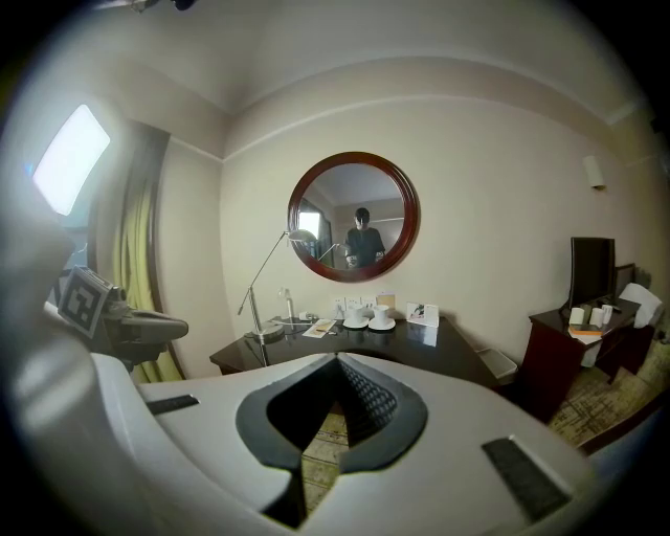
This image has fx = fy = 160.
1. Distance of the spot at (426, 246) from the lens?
~0.795 m
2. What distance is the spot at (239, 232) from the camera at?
~1.186 m
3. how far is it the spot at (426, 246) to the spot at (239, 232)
~1.367 m
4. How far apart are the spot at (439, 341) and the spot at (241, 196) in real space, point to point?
~1.655 m
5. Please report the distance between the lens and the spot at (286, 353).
~0.643 m
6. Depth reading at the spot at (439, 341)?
~0.572 m
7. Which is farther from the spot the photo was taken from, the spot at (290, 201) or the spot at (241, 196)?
the spot at (241, 196)
